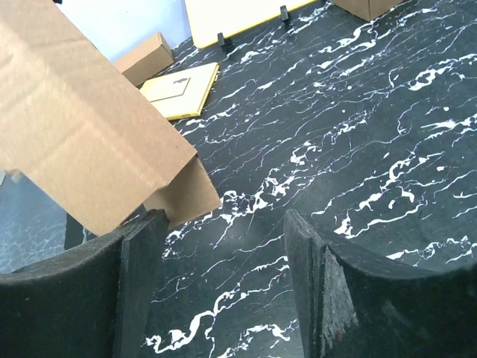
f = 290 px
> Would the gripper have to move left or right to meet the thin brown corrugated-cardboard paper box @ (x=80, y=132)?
Left, judging by the image.
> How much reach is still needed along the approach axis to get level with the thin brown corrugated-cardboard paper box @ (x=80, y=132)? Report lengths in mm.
That'd be 6 mm.
